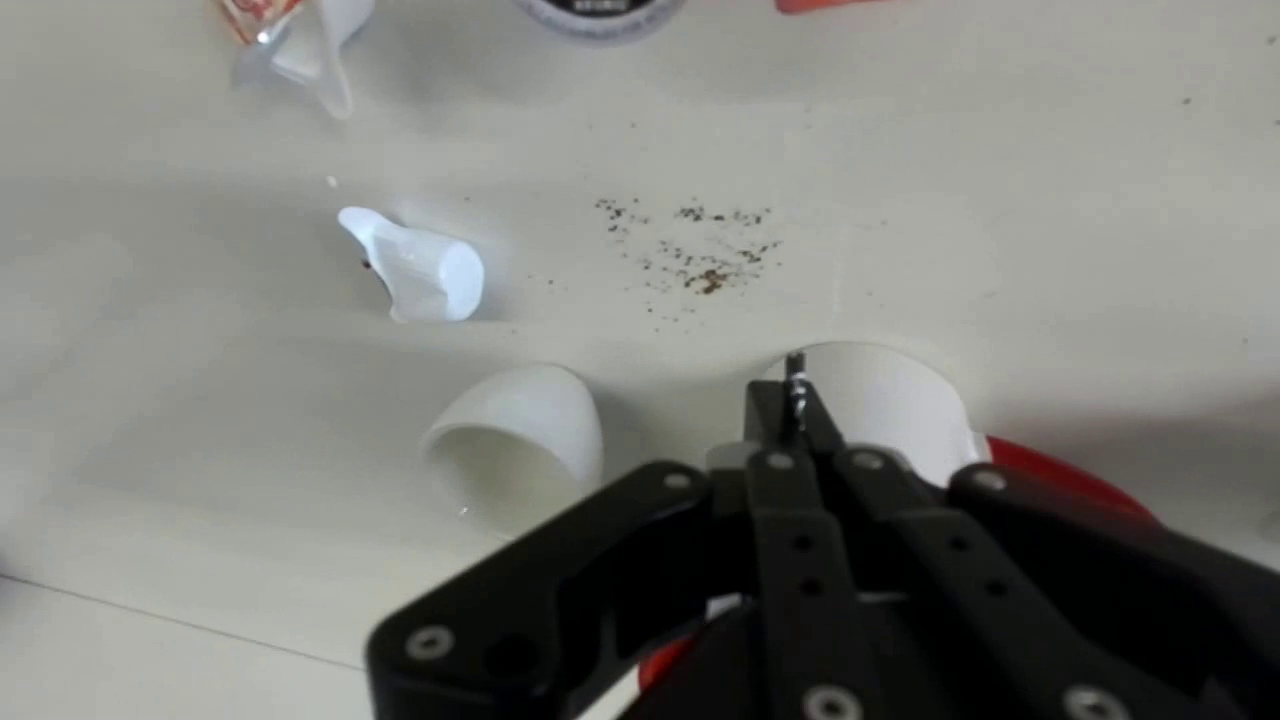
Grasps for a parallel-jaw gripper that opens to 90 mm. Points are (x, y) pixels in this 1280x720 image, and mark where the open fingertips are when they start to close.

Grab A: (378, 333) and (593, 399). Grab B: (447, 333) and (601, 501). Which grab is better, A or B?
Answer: B

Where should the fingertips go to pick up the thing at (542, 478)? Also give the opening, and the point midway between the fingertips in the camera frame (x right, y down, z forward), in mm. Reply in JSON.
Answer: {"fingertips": [[436, 369], [624, 476]], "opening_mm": 79, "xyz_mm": [-41, 22, 269]}

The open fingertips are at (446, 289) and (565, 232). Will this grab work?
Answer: No

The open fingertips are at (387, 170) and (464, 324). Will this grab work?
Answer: No

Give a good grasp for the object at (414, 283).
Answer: [[374, 285], [479, 231]]

